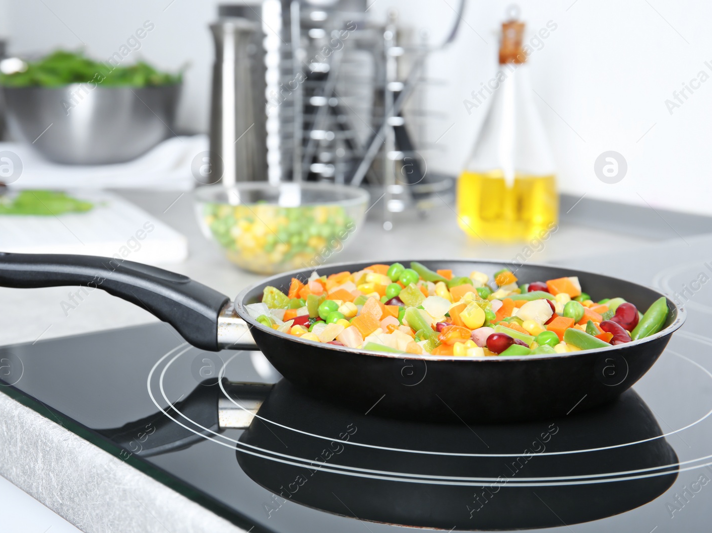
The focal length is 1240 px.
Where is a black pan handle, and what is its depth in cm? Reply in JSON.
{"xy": [111, 279], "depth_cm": 75.4}
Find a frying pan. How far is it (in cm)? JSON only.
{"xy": [362, 368], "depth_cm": 68.1}
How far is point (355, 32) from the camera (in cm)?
134.0
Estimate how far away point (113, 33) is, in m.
1.926
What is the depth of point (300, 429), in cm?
70.8
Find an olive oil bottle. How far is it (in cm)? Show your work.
Location: (509, 157)
Opposite edges: (506, 241), (514, 20)
Apparent size = √((514 - 506)² + (241 - 20)²) = 221 px
Real size ≈ 21.1 cm
Distance = focal length × real size / apparent size = 1240 × 21.1 / 221 = 118.4 cm
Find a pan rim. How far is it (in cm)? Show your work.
Location: (430, 358)
Opposite edges: (236, 312), (678, 325)
Apparent size = √((678 - 236)² + (325 - 312)²) = 442 px
Real size ≈ 25.5 cm
Distance = focal length × real size / apparent size = 1240 × 25.5 / 442 = 71.5 cm
